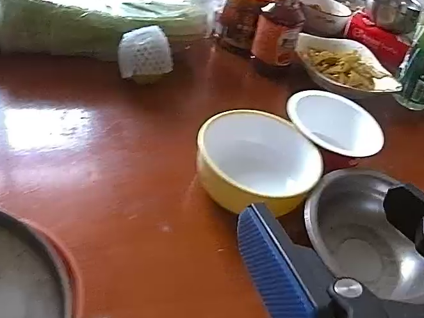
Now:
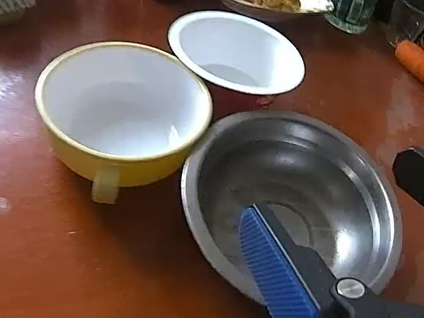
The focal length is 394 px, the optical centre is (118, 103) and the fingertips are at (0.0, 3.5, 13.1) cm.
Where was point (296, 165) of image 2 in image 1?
[376, 212]
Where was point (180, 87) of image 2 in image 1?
[298, 148]
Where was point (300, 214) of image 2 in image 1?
[376, 248]
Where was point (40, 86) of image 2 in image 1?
[201, 139]
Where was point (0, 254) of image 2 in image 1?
[163, 263]
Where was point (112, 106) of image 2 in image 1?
[246, 158]
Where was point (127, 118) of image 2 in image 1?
[258, 168]
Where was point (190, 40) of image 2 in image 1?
[303, 112]
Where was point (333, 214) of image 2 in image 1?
[399, 249]
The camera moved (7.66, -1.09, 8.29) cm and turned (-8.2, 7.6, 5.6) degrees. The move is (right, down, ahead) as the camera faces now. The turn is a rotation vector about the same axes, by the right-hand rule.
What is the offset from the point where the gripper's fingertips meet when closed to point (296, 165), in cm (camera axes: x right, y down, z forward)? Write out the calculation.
Same point in image 1: (376, 212)
Lens distortion: too large to triangulate
Depth by eye ≈ 25.5 cm
Right of the camera ≈ 12.5 cm
Down from the camera ≈ 4.4 cm
From the fingertips = (right, down, depth) - fingertips = (12.5, 4.4, 25.5) - (0.0, 3.5, 13.1) = (12.5, 0.9, 12.4) cm
Is that point where the fingertips would close? no
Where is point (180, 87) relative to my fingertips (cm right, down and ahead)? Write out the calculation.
Same point in image 1: (298, 148)
Lens distortion: too large to triangulate
Depth by eye ≈ 27.6 cm
Right of the camera = (x - centre x) · depth / focal length = (180 - 118) · 27.6 / 394 = 4.3 cm
Down from the camera = (y - centre y) · depth / focal length = (87 - 103) · 27.6 / 394 = -1.1 cm
From the fingertips = (right, down, depth) - fingertips = (4.3, -1.1, 27.6) - (0.0, 3.5, 13.1) = (4.3, -4.6, 14.5) cm
Is that point where the fingertips would close? no
